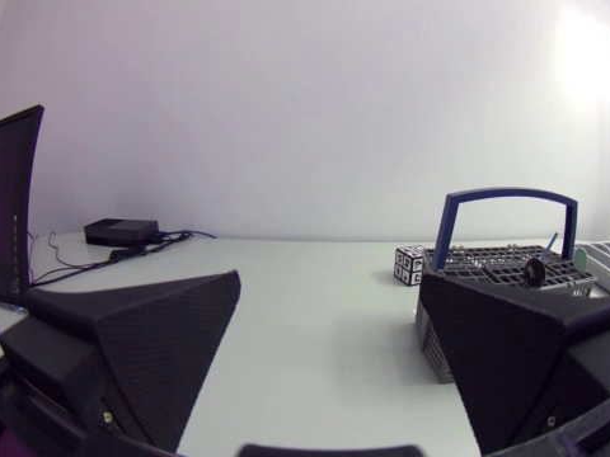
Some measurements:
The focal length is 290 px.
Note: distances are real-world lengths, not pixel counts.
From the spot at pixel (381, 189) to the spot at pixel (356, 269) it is twenty-seven centimetres.
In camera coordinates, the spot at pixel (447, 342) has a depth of eight centimetres.
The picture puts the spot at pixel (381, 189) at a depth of seventy-seven centimetres.
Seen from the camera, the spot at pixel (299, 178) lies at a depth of seventy-nine centimetres.
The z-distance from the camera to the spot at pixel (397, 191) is seventy-seven centimetres.
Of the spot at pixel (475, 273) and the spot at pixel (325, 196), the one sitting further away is the spot at pixel (325, 196).
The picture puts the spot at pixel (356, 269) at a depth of sixty-one centimetres.
